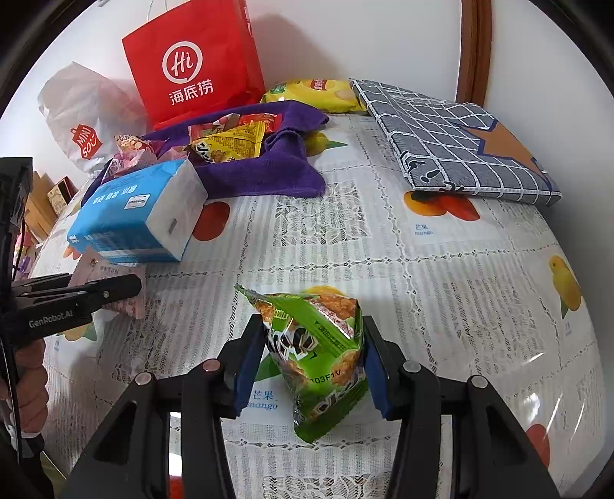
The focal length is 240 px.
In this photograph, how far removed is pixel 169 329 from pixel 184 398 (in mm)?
111

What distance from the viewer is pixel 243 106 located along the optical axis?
12.88 inches

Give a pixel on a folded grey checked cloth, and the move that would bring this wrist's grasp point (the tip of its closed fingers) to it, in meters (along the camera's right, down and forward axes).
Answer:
[453, 142], offset (0.181, -0.189, 0.107)

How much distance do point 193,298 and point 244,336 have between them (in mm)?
90

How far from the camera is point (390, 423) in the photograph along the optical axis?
10.1cm

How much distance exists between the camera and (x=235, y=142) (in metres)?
0.218

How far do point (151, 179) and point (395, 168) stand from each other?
0.793 ft

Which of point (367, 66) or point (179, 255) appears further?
point (367, 66)

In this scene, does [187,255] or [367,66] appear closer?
[187,255]

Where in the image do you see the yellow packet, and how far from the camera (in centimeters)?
(230, 144), 21.6 centimeters

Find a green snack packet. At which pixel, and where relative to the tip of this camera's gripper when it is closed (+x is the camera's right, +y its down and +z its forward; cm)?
(321, 357), offset (0.2, 0.0, -4.4)

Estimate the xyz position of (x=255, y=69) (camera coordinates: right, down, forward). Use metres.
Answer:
(-0.101, -0.345, 0.312)

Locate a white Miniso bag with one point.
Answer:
(85, 127)

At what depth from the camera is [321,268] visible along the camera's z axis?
167 millimetres

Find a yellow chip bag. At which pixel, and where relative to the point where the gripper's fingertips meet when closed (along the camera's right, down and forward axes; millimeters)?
(315, 92), offset (5, -326, 203)

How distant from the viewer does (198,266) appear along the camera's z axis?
17.8 cm

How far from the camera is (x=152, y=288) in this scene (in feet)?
0.553

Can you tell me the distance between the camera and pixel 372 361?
0.284 ft

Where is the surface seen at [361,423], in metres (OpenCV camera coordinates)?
(0.026, 0.086, 0.103)

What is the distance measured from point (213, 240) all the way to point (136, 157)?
0.162 meters

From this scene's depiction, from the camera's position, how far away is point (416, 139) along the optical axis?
0.710 ft

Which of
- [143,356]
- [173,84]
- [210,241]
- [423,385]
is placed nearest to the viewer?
[423,385]

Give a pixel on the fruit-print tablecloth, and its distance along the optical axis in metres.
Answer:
[441,276], 0.153 metres
